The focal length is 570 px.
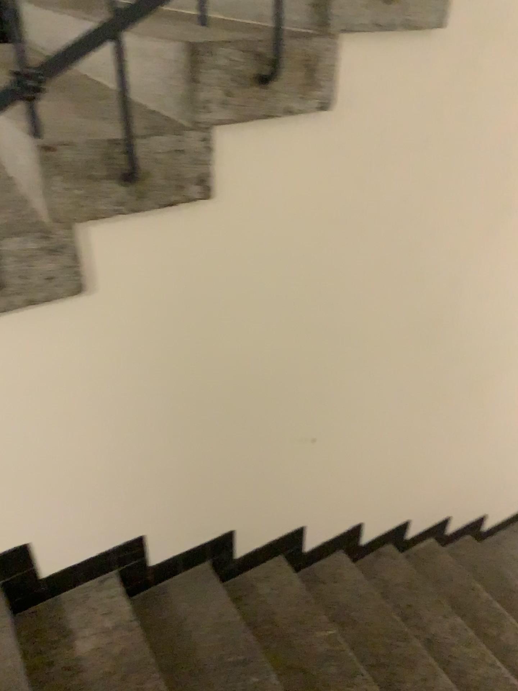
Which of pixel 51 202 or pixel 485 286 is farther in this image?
pixel 485 286

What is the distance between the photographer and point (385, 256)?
1.65 metres

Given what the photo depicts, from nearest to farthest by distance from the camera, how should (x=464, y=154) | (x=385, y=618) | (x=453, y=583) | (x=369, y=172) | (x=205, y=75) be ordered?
(x=205, y=75) → (x=369, y=172) → (x=464, y=154) → (x=385, y=618) → (x=453, y=583)

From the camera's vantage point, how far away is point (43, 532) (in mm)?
1495

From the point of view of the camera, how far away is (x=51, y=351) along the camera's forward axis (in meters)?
1.25

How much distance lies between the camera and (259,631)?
185cm

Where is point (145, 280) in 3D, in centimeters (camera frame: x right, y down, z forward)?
(-25, -13, 127)

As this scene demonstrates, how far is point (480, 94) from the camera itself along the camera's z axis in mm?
1492

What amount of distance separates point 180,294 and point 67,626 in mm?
965

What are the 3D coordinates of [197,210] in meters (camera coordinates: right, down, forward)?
(-0.13, -0.28, 1.26)

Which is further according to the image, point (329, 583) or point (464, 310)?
point (329, 583)

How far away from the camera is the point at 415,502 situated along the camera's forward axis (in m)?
2.55

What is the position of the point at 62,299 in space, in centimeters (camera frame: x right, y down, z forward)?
(-41, -8, 119)

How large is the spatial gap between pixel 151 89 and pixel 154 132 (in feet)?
0.36

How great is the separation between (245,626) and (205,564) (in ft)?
0.76

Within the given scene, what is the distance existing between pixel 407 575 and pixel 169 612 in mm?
1158

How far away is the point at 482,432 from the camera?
100 inches

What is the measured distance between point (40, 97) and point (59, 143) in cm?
38

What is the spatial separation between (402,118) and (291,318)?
0.58 metres

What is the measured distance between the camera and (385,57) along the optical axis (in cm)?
133

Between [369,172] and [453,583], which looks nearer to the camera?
[369,172]

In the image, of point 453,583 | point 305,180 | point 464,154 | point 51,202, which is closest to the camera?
point 51,202

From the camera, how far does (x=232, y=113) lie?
115 cm
